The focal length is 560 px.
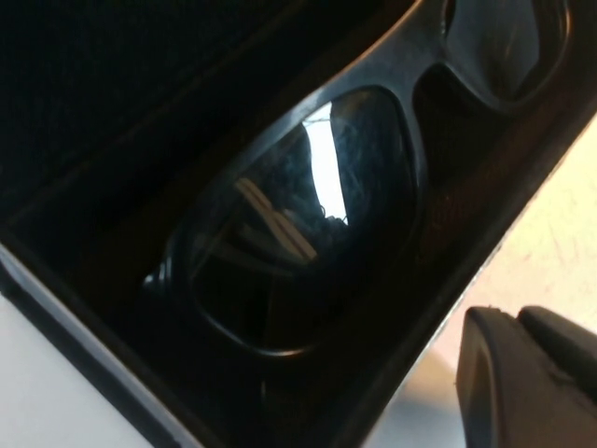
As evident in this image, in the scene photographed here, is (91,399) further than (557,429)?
Yes

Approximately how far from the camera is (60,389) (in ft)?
0.41

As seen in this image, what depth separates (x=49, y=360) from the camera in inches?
4.96

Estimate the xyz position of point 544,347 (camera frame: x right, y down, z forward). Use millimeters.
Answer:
(41, 19, 94)

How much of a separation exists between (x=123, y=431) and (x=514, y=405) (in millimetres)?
84

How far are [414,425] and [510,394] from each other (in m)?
0.06

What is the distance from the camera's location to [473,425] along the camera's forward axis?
0.345 ft

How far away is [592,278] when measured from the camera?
148mm

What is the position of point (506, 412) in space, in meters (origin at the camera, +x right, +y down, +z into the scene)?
(0.028, 0.024, 0.075)

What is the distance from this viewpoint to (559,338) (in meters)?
0.10

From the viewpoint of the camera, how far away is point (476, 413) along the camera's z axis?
103 mm

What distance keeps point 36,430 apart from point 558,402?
102 mm

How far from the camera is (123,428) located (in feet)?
0.41

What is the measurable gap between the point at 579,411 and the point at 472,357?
3.2 cm

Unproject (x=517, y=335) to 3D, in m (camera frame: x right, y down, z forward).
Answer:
(0.038, 0.018, 0.098)

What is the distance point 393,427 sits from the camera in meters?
0.13

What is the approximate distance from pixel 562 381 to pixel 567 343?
0.56 inches

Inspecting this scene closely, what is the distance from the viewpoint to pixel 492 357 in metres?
0.09
